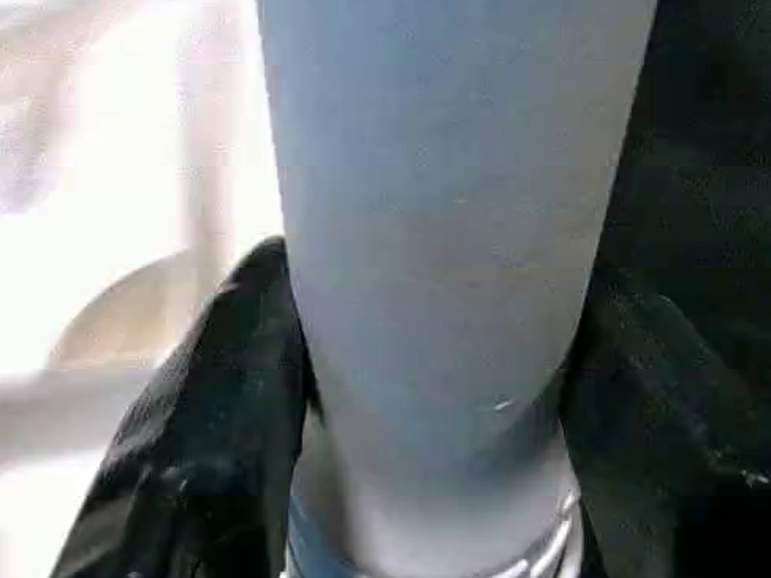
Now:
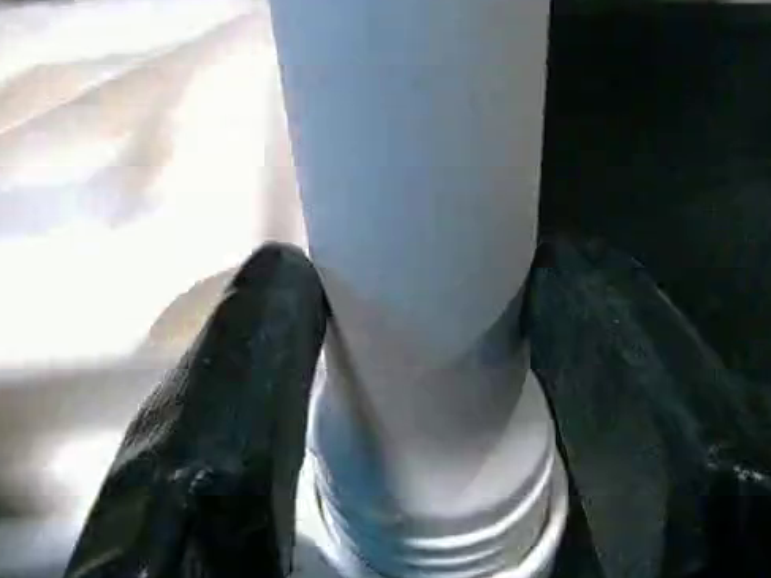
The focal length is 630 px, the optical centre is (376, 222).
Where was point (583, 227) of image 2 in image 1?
hidden
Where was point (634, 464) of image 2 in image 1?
on the gripper
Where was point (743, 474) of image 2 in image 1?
on the gripper
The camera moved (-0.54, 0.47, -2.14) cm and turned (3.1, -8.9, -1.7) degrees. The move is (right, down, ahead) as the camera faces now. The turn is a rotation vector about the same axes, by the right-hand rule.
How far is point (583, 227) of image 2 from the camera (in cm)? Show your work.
In image 1: hidden, so can't triangulate
Depth ≈ 25.8 cm
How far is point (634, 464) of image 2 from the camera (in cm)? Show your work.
In image 1: it moves with the camera, so can't triangulate
Depth ≈ 5.7 cm
